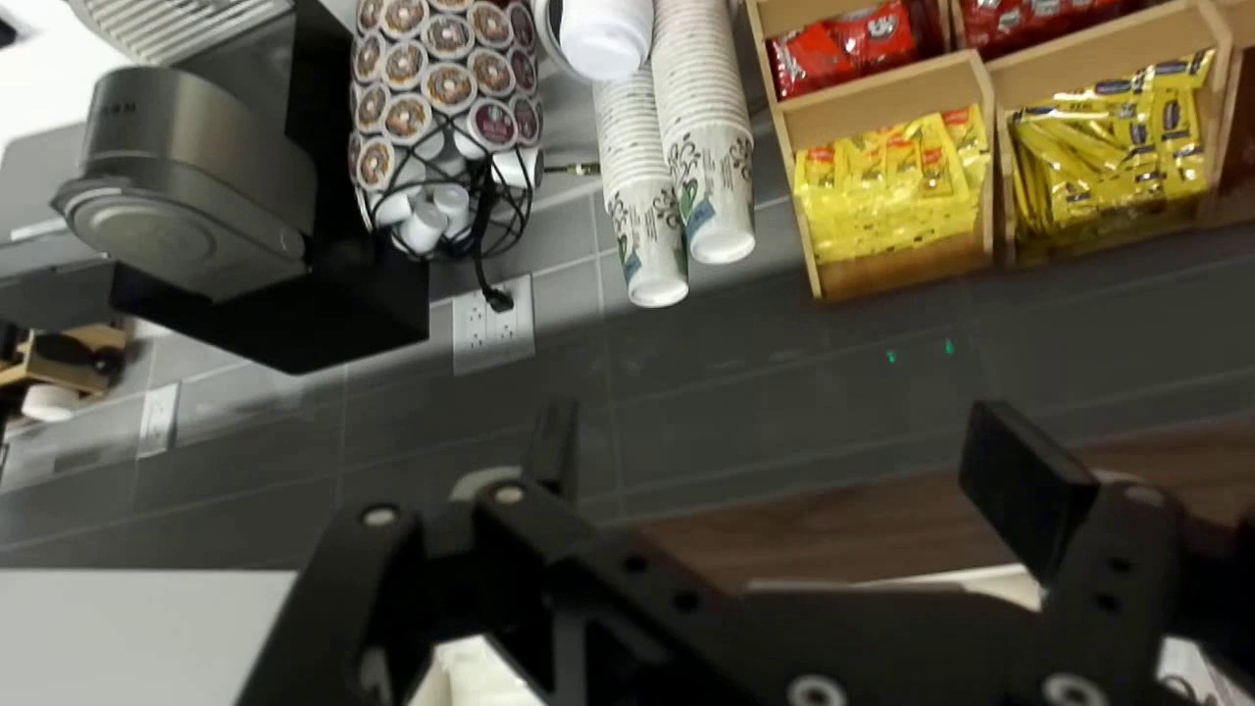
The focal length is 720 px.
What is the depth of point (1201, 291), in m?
0.665
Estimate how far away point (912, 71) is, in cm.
59.2
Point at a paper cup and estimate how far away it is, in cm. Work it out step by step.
Location: (642, 212)
Edges: (636, 183), (664, 306)
Size in pixels = √((664 − 636)² + (306 − 183)²) = 126 px
Physical size ≈ 12.5 cm
Distance from the camera = focal length × physical size ÷ size in pixels = 720 × 12.5 ÷ 126 = 71.4 cm
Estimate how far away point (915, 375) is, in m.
0.729
